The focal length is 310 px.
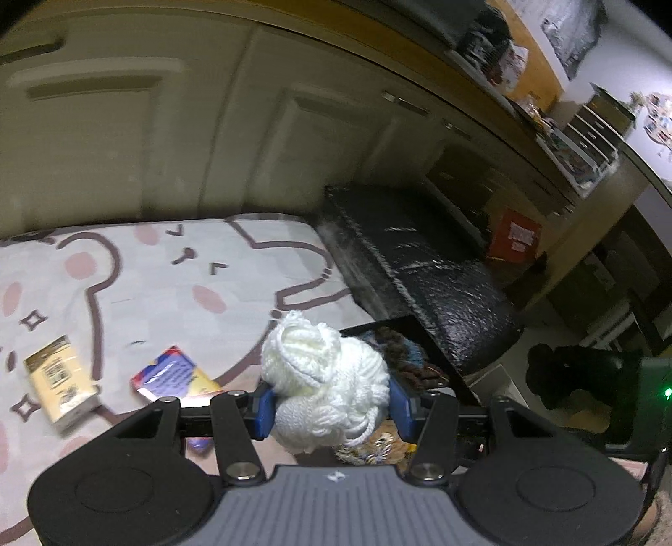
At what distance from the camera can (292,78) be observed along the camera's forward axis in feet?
1.037

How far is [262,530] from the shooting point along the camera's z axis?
0.044m

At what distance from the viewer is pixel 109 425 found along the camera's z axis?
207 mm

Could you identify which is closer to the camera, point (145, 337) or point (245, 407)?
point (245, 407)

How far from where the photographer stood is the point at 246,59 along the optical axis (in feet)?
0.874

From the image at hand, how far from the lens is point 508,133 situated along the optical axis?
0.563 metres

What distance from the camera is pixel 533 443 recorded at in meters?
0.062

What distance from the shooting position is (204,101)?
29.1 cm

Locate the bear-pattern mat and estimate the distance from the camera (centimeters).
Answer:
(167,294), 32.3 centimeters

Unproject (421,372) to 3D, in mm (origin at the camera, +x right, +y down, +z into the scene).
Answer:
(80, 61, 279)

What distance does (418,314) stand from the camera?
385 mm

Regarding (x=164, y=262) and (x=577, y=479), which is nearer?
(x=577, y=479)

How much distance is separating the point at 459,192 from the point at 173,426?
0.754 m

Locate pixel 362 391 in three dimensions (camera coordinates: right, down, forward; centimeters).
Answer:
(1.2, 3.5, 12.6)

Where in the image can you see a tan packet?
(58, 382)

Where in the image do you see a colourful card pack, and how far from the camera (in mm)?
(172, 373), 251 mm

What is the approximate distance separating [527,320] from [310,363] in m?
1.259

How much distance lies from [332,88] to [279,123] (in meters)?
0.089

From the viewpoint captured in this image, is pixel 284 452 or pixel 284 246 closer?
pixel 284 452

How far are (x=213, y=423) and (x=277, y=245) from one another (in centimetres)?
39.8
